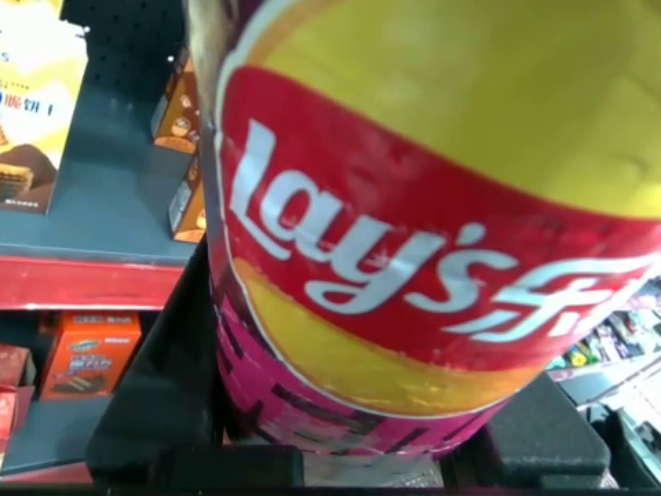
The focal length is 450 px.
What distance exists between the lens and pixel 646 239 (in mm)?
49

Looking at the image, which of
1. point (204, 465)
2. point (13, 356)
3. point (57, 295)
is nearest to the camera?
point (204, 465)

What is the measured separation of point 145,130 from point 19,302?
0.828 feet

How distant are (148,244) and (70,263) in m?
0.068

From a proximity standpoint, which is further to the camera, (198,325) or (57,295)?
(57,295)

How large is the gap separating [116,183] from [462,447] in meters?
0.409

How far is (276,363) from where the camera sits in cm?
6.4

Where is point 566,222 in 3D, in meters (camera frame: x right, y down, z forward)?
(0.022, -0.002, 0.046)

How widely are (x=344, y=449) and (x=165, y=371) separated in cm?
3.4

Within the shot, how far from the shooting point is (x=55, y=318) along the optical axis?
0.565m

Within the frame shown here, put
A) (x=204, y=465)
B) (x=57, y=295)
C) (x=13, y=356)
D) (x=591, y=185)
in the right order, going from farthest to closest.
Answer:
1. (x=13, y=356)
2. (x=57, y=295)
3. (x=204, y=465)
4. (x=591, y=185)

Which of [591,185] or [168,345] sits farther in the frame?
[168,345]

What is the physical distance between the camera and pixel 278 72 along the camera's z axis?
0.042m

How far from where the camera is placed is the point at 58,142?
0.992 feet

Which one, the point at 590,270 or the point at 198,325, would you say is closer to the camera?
the point at 590,270

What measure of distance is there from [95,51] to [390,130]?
558 millimetres

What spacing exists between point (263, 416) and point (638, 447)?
2230 mm

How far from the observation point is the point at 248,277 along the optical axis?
5.8 centimetres

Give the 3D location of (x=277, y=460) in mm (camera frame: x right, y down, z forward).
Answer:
(-8, 32, 69)

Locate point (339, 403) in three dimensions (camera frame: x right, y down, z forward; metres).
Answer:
(0.001, 0.022, 0.066)

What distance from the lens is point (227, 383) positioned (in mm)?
78

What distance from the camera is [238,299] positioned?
0.203 ft

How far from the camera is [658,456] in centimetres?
181.4
